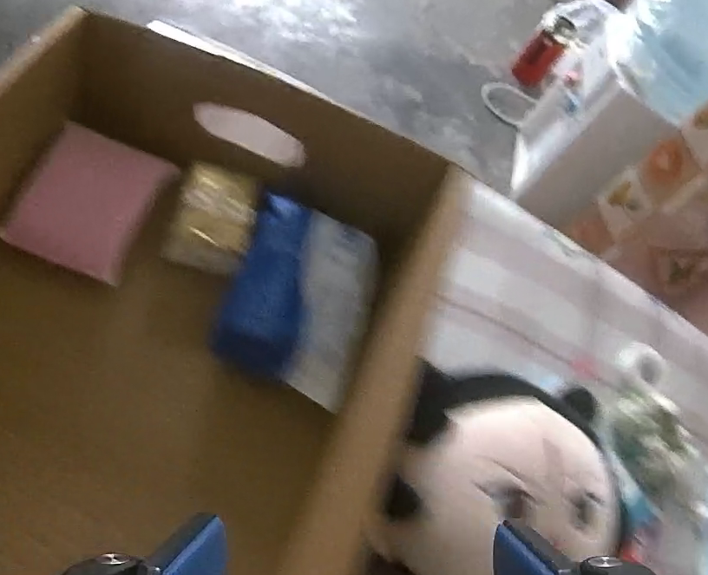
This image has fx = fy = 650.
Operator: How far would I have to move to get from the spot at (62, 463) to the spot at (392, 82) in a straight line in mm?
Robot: 1079
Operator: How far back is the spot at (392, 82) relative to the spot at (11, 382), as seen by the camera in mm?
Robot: 912
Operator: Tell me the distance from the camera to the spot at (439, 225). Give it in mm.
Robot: 365
